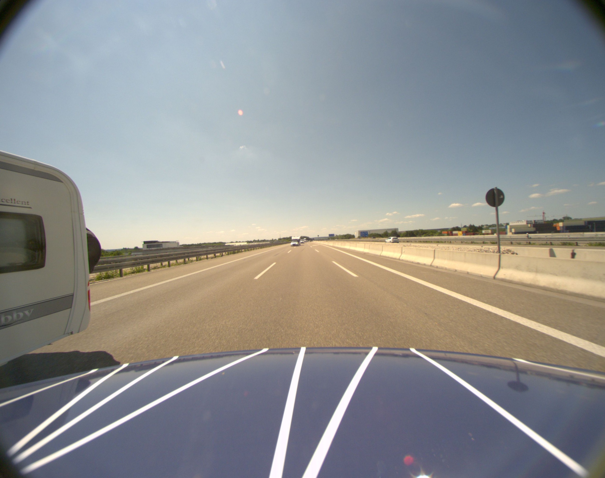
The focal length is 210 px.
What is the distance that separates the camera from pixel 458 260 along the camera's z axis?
882 centimetres

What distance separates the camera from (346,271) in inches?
423

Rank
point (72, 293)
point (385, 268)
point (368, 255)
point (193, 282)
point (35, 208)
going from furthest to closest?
1. point (368, 255)
2. point (385, 268)
3. point (193, 282)
4. point (72, 293)
5. point (35, 208)

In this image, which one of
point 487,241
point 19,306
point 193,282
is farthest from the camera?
point 487,241

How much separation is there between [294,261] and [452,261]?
10108mm

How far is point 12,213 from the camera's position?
221 centimetres

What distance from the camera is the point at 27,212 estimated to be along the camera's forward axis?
2.33 meters

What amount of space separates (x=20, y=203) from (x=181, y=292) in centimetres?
559

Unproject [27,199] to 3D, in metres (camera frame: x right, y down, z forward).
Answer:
(-3.03, -0.46, 2.33)

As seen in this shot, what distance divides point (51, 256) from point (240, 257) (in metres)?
20.0

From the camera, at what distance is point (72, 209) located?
277cm

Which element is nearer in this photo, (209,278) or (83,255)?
(83,255)

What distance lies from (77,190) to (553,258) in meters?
12.7

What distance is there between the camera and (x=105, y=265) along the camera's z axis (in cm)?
337

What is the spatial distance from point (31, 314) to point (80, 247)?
89cm

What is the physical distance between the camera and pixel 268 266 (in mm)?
13650

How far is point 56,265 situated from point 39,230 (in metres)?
0.46

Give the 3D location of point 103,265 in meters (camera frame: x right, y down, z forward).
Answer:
(-3.16, 0.39, 3.36)

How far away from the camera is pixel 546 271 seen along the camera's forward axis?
18.5 ft

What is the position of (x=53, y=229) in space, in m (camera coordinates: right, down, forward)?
(-3.01, -0.15, 2.56)

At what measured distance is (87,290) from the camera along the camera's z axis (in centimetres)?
291

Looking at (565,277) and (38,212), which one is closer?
(38,212)

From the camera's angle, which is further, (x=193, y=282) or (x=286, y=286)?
(x=193, y=282)
